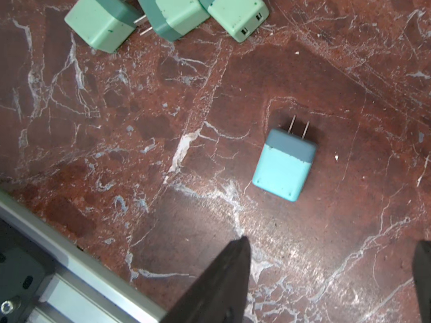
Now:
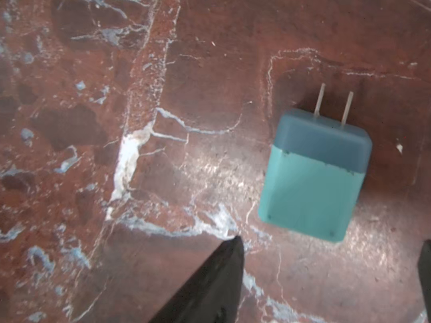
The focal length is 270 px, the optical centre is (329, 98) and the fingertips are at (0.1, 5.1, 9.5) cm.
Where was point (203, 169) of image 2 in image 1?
[224, 158]
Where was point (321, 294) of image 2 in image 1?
[283, 243]
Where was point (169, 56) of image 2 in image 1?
[215, 94]
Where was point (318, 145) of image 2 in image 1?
[287, 145]
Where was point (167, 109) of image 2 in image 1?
[210, 122]
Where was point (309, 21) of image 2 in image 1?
[293, 82]
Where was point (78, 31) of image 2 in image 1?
[169, 76]
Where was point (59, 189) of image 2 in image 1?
[140, 162]
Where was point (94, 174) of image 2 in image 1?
[162, 155]
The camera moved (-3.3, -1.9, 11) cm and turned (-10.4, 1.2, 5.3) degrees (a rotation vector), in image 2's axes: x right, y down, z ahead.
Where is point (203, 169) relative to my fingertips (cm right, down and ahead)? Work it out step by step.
In image 1: (224, 158)
Lens distortion: small
Without the rotation = (224, 158) rotated by (10.4, -1.2, -5.3) degrees = (224, 118)
Shift in y = 118 - 169 = -51 px
Pixels from centre = 118 - 98 = 20 px
Depth = (focal length * move down - pixels from centre * move ahead) / shift = (270 * (-1.9) - 20 * 11) / (-51) = (-513 - 220) / (-51) = -733 / (-51) = 14.4 cm
Right of the camera ~ -6.8 cm
Down from the camera ~ 3.5 cm
Offset = (right, down, depth) - fingertips = (-6.8, 3.5, 14.4) - (0.1, 5.1, 9.5) = (-6.9, -1.6, 4.9) cm
If I closed now, would that point be between the fingertips? no
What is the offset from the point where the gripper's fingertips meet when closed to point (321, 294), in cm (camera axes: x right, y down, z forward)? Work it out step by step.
In image 1: (283, 243)
Lens distortion: small
Without the rotation = (283, 243) rotated by (10.4, -1.2, -5.3) degrees = (291, 189)
Shift in y = 189 - 294 = -105 px
Pixels from centre = 189 - 98 = 91 px
Depth = (focal length * move down - pixels from centre * move ahead) / shift = (270 * (-1.9) - 91 * 11) / (-105) = (-513 - 1001) / (-105) = -1514 / (-105) = 14.4 cm
Right of the camera ~ -0.4 cm
Down from the camera ~ 9.7 cm
Offset = (right, down, depth) - fingertips = (-0.4, 9.7, 14.4) - (0.1, 5.1, 9.5) = (-0.5, 4.6, 4.9) cm
If I closed now, would that point be between the fingertips? no
